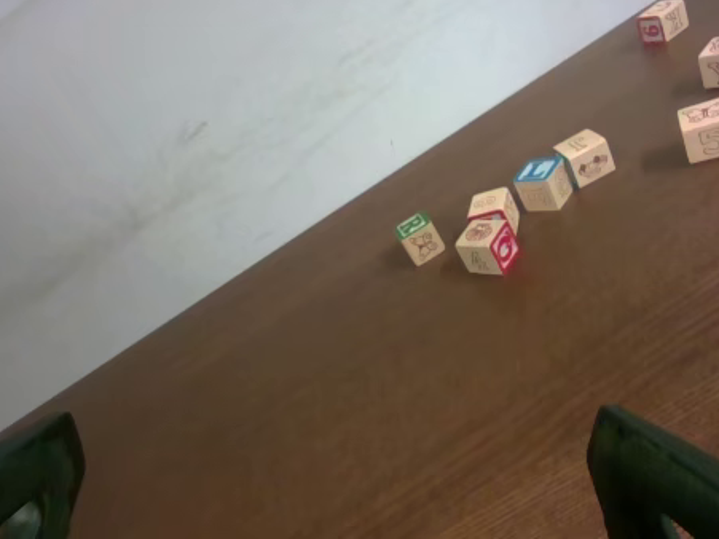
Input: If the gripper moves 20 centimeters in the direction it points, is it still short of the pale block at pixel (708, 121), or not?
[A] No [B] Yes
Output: [B] Yes
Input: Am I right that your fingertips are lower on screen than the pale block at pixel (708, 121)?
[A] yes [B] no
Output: [A] yes
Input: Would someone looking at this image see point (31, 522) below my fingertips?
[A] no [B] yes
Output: [B] yes
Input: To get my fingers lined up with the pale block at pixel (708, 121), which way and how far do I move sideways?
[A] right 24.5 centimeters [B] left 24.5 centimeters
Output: [A] right 24.5 centimeters
